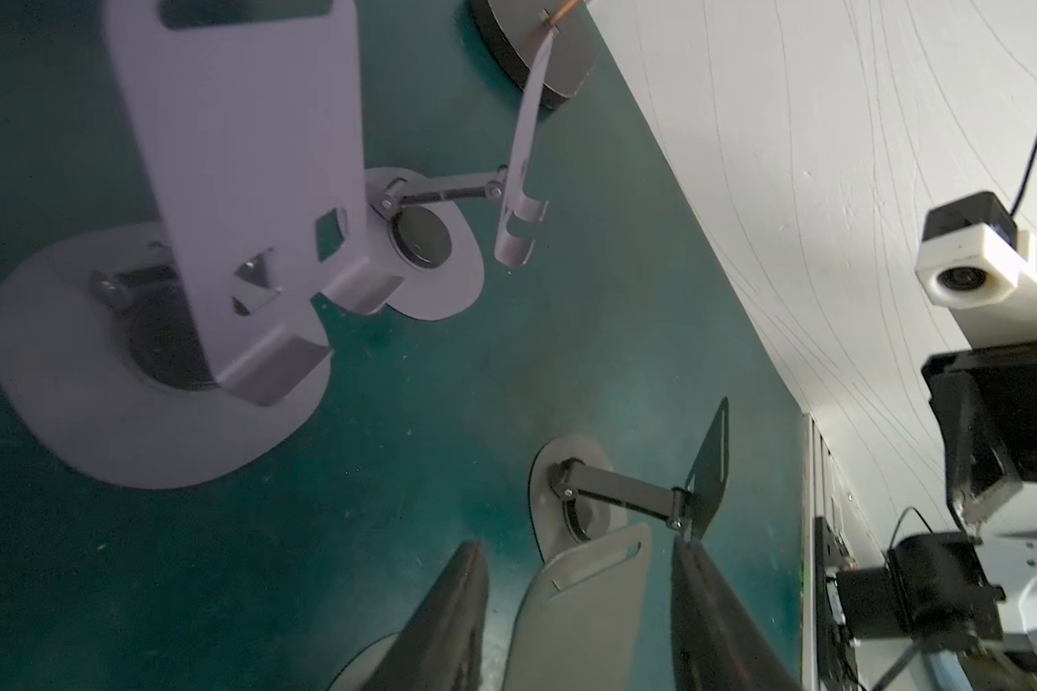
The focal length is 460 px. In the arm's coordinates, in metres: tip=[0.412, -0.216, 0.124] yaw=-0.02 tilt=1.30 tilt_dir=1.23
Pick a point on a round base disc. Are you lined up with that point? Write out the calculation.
Round base disc: at (142, 434)
Where the gripper would land if lowered vertically: (325, 623)
Error right in the image ≈ -0.070 m
Error up in the image ≈ 0.038 m
Image right, in the arm's axes = (cos(yaw), sin(yaw)) = (cos(-0.02), sin(-0.02)) = (1.000, -0.020)
Image up, in the arm's axes = (-sin(yaw), cos(yaw)) = (0.020, 1.000)
Move = error right * image right + error up * image up = -0.070 * (1.000, -0.020) + 0.038 * (0.020, 1.000) = (-0.069, 0.039) m
Goal = tip + move = (0.412, -0.216) + (-0.069, 0.039) = (0.343, -0.177) m
Length of the move = sqrt((-0.069)^2 + 0.039^2) = 0.079 m
Lined up (within 0.02 m)? 0.079 >= 0.02, so no
